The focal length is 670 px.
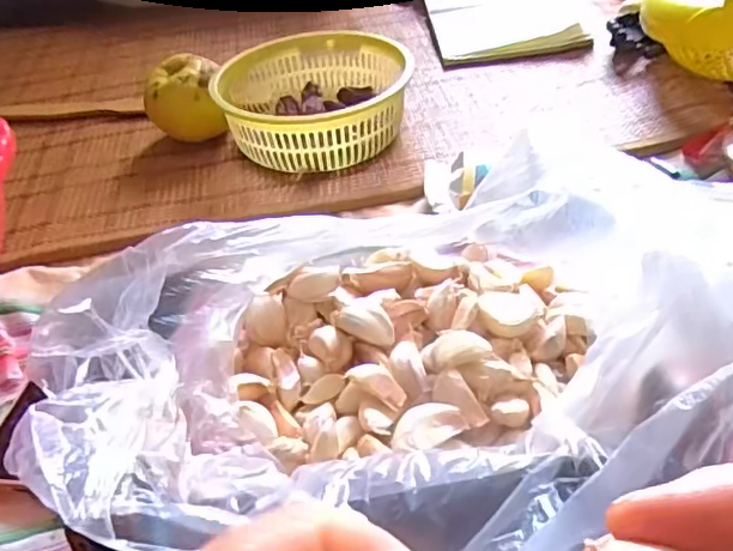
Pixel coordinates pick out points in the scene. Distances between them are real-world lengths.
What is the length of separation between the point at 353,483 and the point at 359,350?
5.10 inches

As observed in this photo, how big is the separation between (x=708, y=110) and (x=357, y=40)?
0.278m

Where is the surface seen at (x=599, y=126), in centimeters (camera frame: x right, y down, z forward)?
(17.6, -11.3, 50.5)

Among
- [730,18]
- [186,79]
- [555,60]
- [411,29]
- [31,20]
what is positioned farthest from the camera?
[31,20]

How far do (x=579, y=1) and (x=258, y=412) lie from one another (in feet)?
1.819

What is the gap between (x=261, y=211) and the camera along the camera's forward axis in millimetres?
469

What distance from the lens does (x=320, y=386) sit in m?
0.339

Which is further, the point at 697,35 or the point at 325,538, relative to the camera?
the point at 697,35

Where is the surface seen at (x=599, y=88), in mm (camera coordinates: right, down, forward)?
(192, -155, 551)

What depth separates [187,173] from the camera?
52.2 cm

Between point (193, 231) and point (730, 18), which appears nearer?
point (193, 231)

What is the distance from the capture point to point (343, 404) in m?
0.328

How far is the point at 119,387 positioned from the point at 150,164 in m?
0.312

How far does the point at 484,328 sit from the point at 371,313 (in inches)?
2.45

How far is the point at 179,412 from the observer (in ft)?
1.010

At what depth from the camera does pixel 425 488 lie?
21.3cm

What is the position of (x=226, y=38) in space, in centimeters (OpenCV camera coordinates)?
(-15.0, -25.5, 72.0)

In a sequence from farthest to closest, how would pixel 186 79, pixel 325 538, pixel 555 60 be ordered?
pixel 555 60, pixel 186 79, pixel 325 538

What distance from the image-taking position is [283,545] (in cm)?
11.9

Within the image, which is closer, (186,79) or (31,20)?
(186,79)

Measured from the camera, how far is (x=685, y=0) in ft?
1.606

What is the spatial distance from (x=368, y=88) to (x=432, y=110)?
0.196 feet

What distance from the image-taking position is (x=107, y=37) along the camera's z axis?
2.482 feet
